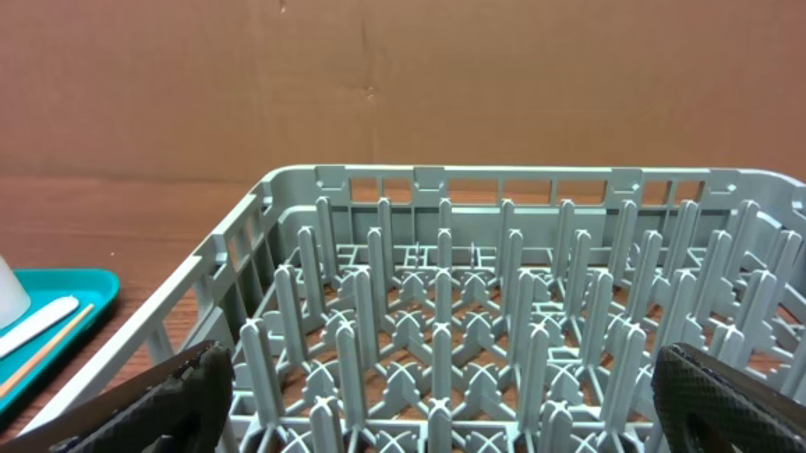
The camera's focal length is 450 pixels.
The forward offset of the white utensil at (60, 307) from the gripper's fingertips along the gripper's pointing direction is 9 inches.
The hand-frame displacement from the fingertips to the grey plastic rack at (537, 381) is 2 inches to the right, 5 inches down and 4 inches forward.
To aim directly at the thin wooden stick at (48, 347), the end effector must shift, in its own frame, down.
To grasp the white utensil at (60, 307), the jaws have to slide left.
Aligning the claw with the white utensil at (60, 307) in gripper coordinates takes 13 inches to the left and 7 inches down.
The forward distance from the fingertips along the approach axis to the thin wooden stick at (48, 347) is 7 inches.
